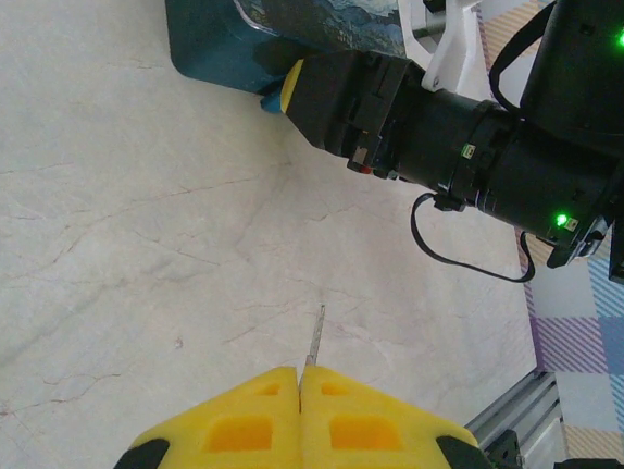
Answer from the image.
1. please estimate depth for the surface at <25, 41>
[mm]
About 210mm
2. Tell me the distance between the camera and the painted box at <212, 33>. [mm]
About 234mm
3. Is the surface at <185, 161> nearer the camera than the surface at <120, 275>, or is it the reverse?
The surface at <120, 275>
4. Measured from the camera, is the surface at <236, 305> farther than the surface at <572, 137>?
Yes
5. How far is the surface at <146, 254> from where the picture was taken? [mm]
About 242mm
